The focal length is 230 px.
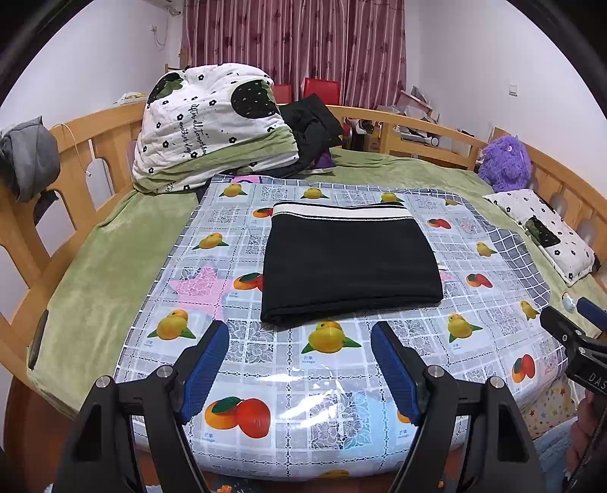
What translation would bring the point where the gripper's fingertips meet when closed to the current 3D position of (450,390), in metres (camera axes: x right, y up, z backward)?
(0.053, -0.010, 0.070)

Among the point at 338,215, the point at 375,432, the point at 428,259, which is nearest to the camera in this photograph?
the point at 375,432

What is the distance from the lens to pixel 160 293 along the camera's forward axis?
38.1cm

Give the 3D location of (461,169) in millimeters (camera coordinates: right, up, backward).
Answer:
(1044, 606, -1141)

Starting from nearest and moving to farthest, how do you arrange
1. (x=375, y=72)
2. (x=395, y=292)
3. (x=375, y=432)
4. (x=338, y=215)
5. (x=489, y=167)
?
(x=375, y=432), (x=395, y=292), (x=338, y=215), (x=489, y=167), (x=375, y=72)

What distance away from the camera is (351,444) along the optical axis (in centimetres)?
21.3

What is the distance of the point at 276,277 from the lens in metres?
0.381

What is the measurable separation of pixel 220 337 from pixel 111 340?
1.161 feet

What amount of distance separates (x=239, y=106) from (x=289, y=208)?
44.4cm

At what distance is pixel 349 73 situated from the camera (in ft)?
5.789

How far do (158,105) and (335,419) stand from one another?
41.89 inches

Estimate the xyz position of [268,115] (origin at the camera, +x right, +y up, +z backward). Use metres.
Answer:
(-0.104, 0.499, -0.664)

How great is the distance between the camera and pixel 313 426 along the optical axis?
0.232m

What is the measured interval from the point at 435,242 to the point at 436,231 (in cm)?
5.7

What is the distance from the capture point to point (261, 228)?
0.549 metres

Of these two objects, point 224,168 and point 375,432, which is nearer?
point 375,432

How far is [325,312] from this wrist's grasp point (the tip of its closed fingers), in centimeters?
24.9

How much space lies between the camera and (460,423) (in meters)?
0.210

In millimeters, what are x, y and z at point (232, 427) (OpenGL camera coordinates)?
(-81, -200, -224)

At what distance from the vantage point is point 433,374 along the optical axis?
0.070m

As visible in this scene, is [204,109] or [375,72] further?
[375,72]

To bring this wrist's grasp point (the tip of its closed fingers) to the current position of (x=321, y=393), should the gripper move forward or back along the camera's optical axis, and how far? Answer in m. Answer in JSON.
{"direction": "forward", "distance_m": 0.135}

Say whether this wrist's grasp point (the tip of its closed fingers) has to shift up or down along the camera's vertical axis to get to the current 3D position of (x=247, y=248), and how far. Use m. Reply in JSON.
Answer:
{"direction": "up", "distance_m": 0.066}

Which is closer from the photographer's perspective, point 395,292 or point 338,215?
point 395,292

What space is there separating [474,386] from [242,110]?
0.826 m

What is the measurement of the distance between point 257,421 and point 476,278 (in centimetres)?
52.9

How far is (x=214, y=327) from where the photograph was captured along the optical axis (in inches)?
4.09
